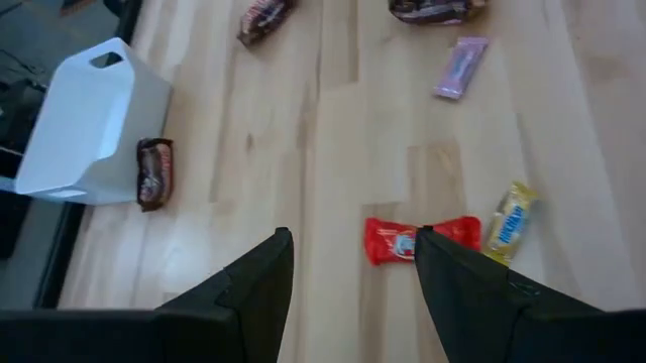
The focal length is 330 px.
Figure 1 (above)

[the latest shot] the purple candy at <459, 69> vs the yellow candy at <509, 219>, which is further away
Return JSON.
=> {"result": "purple candy"}
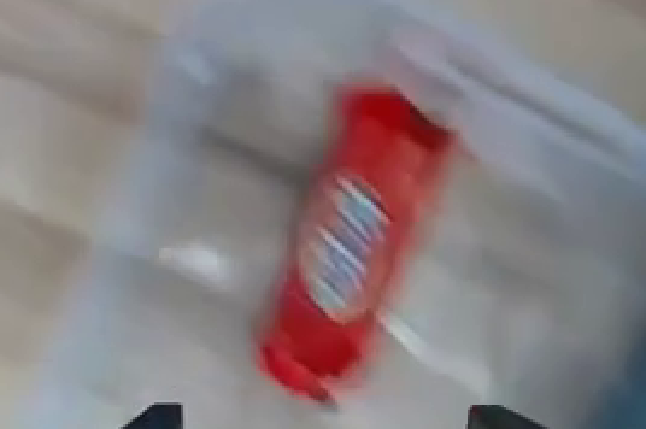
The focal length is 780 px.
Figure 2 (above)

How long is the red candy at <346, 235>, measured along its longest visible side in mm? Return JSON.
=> {"result_mm": 86}
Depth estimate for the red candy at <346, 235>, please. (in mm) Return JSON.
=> {"result_mm": 206}
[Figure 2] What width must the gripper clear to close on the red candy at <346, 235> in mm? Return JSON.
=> {"result_mm": 30}
